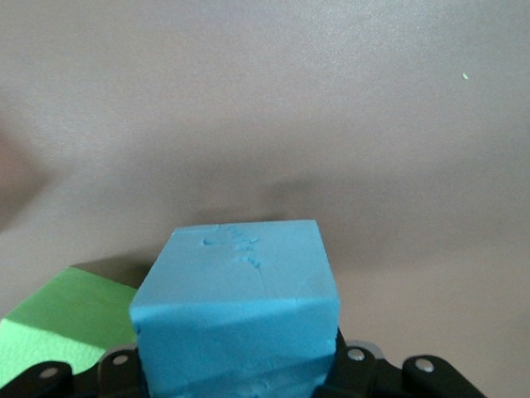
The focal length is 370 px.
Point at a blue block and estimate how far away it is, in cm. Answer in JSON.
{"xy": [235, 306], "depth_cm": 10.4}
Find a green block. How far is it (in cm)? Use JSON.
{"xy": [76, 317], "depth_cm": 18.9}
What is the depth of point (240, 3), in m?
0.187
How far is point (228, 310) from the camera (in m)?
0.104
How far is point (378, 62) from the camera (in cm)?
19.2
